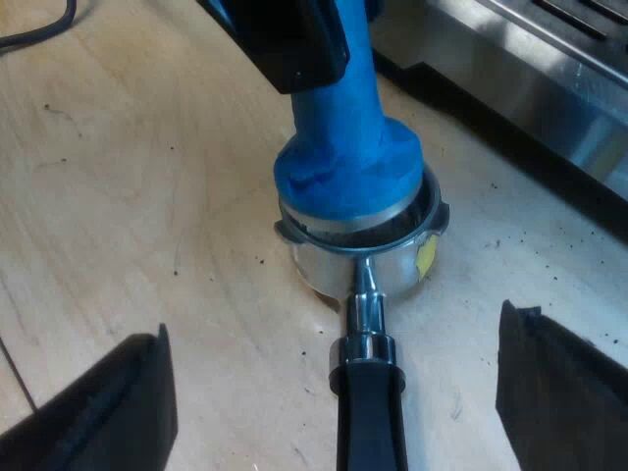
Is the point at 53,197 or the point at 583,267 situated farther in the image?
the point at 53,197

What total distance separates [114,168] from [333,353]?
147 mm

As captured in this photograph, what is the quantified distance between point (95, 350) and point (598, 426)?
0.642 ft

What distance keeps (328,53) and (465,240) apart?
0.413 ft

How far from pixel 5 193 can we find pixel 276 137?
0.420ft

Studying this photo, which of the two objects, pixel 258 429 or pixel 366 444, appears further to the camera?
pixel 258 429

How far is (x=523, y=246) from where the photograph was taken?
0.25 metres

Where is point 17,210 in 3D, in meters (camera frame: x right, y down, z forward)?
(-0.138, -0.016, 0.273)

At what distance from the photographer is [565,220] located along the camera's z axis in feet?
0.84

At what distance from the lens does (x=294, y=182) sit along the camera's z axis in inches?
7.71

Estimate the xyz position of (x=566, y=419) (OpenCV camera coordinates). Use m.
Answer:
(0.035, 0.025, 0.088)

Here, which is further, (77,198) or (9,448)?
(77,198)

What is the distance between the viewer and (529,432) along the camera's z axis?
10.0 cm

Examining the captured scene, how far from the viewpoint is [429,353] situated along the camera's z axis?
0.737ft

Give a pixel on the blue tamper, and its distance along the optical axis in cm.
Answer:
[348,147], 18.4 cm

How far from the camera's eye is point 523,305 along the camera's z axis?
234mm

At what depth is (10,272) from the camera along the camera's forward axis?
0.833 ft

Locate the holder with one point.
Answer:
[334,263]

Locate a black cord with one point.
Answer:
[61,22]

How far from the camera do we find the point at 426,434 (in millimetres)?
207
